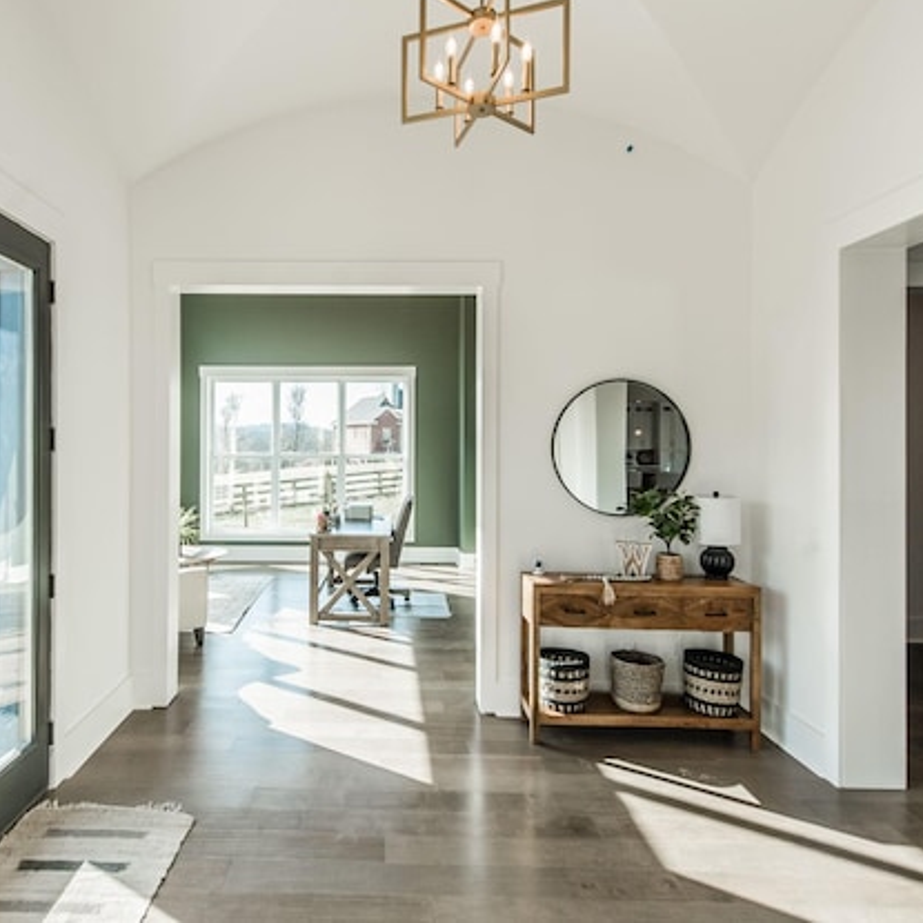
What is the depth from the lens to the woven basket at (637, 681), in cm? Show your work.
Opposite edges: (637, 649), (637, 714)
Physical size across the line of sight ≈ 32.4 cm
Apparent size = 714 - 649 = 65 px
Focal length ≈ 710 px
Depth = focal length * physical size / apparent size = 710 * 32.4 / 65 = 353.9 cm
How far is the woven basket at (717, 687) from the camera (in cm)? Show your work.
Opposite edges: (713, 649), (713, 717)
Physical size across the line of sight ≈ 33.5 cm
Apparent size = 717 - 649 = 68 px
Depth = focal length * physical size / apparent size = 710 * 33.5 / 68 = 349.8 cm
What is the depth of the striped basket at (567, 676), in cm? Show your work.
Opposite edges: (564, 647), (564, 714)
Physical size across the line of sight ≈ 33.4 cm
Apparent size = 714 - 647 = 67 px
Depth = focal length * physical size / apparent size = 710 * 33.4 / 67 = 353.9 cm
